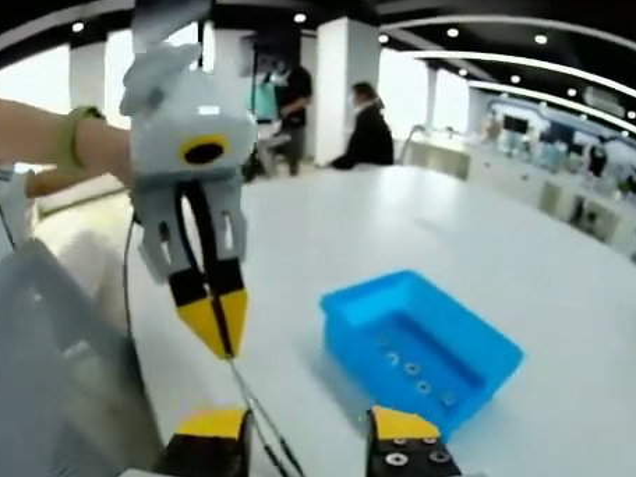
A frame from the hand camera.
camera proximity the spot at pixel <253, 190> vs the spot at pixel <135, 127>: The spot at pixel <135, 127>.
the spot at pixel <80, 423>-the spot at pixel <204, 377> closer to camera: The spot at pixel <80, 423>.
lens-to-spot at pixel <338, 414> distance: 21.0 cm.
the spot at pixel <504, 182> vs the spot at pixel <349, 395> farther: The spot at pixel <504, 182>.
